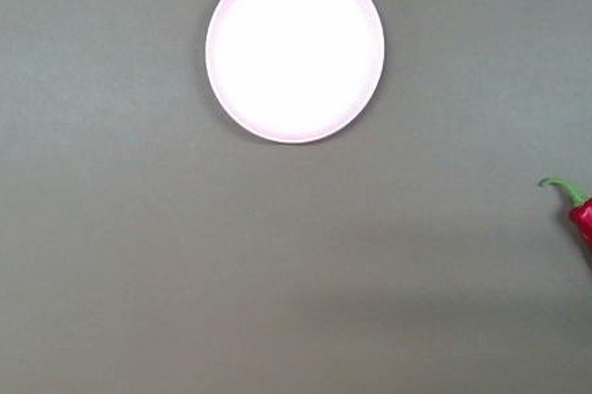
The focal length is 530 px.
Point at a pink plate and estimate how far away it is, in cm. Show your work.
Position in the image: (294, 49)
Endpoints: (205, 50), (384, 50)
Span in the image = 384 − 205 = 179 px
Physical span ≈ 19.9 cm
Distance from the camera = focal length × physical span / span in the image = 530 × 19.9 / 179 = 58.9 cm
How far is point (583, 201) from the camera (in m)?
0.619
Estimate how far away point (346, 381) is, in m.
0.673
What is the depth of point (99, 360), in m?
0.681
